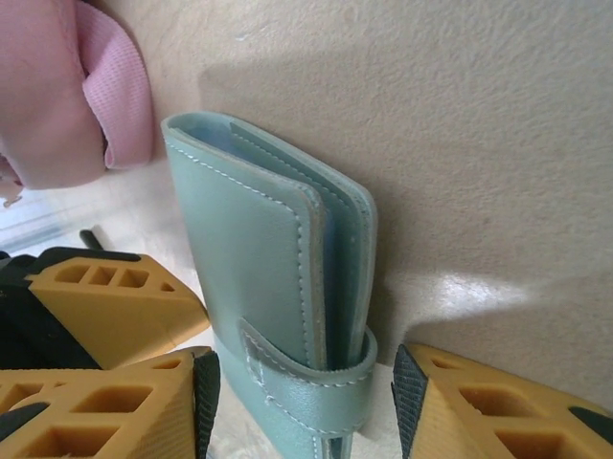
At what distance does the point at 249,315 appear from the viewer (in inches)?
3.82

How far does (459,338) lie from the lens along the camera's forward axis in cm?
7.9

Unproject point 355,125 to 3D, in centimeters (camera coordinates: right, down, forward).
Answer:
(1.1, -2.1, 7.8)

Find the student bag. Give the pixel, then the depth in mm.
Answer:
(43, 91), 145 mm

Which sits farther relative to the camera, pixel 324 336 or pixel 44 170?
pixel 44 170

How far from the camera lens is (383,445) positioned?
0.389 ft

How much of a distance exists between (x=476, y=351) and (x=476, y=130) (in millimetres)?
45

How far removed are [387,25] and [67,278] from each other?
0.150m

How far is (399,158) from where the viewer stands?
73 mm

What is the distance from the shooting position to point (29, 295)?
0.460 feet

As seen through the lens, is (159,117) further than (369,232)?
Yes

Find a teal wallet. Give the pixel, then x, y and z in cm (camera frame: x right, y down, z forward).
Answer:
(259, 258), at (-1.0, 0.7, 8.1)

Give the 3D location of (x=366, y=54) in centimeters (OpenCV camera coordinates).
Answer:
(1.2, -3.2, 7.0)

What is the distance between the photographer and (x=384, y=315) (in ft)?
0.310

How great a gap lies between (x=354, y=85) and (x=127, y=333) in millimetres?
133

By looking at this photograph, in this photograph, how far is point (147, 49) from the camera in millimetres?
137

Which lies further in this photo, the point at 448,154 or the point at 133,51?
the point at 133,51

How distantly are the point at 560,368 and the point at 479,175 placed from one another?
36 mm

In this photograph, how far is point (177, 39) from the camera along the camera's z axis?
11.8 centimetres

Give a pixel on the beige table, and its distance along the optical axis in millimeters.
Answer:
(479, 115), 59 millimeters
